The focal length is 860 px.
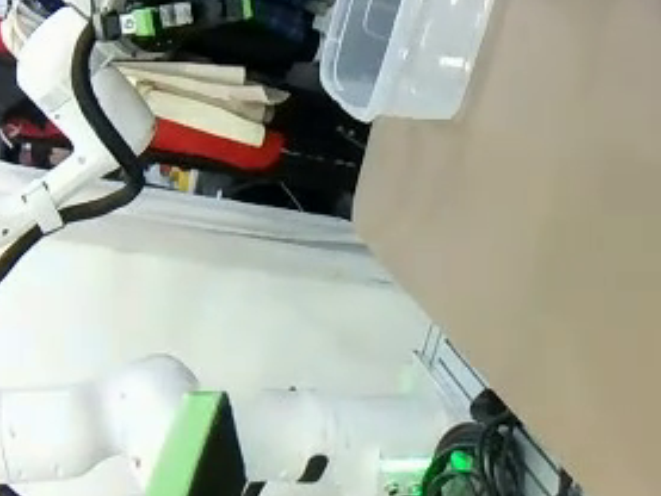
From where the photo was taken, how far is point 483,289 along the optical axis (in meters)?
0.767

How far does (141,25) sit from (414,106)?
27.3cm

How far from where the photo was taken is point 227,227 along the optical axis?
2244 mm

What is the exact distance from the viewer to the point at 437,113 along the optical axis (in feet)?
2.788

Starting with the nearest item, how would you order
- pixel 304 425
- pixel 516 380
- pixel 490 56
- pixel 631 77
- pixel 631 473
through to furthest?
pixel 631 473, pixel 631 77, pixel 516 380, pixel 490 56, pixel 304 425

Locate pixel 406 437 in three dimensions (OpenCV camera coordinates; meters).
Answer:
(0.089, 0.233, 1.037)

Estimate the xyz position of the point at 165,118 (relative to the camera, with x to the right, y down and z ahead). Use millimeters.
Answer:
(-411, -313, 2093)

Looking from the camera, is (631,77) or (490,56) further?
(490,56)

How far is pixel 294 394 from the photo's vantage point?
1.044 m

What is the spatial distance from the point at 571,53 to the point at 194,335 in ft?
5.211

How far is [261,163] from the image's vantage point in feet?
7.371

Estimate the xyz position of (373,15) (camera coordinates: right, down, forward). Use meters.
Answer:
(0.045, -0.258, 0.934)

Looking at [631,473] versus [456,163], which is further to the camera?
[456,163]

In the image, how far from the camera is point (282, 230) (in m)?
2.343

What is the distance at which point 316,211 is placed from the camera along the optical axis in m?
2.653

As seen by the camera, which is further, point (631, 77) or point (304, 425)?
point (304, 425)

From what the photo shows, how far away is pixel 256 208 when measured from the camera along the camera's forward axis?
2466 mm

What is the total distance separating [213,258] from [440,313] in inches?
52.43

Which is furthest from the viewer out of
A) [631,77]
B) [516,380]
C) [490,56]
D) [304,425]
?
[304,425]

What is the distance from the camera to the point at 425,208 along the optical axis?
2.969 ft

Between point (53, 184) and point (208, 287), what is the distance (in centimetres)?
118.2

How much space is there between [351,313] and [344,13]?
1376 mm

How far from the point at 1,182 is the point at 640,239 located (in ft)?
6.043
